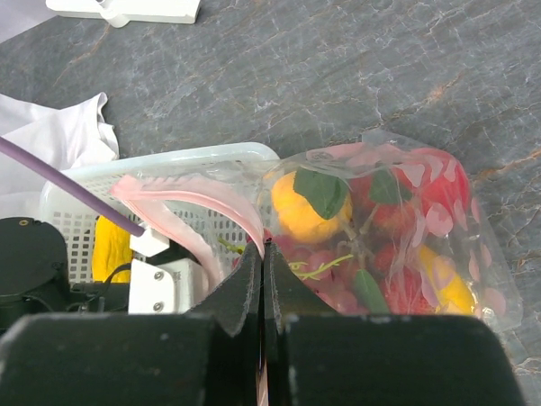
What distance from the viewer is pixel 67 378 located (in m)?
0.031

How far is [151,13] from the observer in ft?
1.791

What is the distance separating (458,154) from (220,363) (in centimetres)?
38.0

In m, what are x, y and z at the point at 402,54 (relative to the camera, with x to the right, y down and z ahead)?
(0.150, -0.168, 0.395)

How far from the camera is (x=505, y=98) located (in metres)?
0.347

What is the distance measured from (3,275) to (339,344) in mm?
230

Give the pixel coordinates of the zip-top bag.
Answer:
(464, 231)

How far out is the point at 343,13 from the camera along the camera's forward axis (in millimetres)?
432

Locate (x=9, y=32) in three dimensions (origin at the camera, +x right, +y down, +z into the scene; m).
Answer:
(-0.564, -0.367, 0.745)

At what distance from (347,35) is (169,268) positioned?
0.356 metres

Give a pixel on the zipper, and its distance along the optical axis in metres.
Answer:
[211, 201], 0.153 metres

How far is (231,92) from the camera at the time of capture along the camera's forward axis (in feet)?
1.593

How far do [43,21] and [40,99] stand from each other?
0.174 metres

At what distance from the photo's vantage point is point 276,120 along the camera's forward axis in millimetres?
450

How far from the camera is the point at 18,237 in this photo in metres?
0.214

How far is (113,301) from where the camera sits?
10.74 inches

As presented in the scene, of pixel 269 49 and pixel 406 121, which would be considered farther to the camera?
pixel 269 49

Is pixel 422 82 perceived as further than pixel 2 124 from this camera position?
No

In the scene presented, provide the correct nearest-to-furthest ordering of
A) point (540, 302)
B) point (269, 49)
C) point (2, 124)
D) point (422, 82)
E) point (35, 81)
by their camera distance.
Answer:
point (540, 302) → point (422, 82) → point (269, 49) → point (2, 124) → point (35, 81)
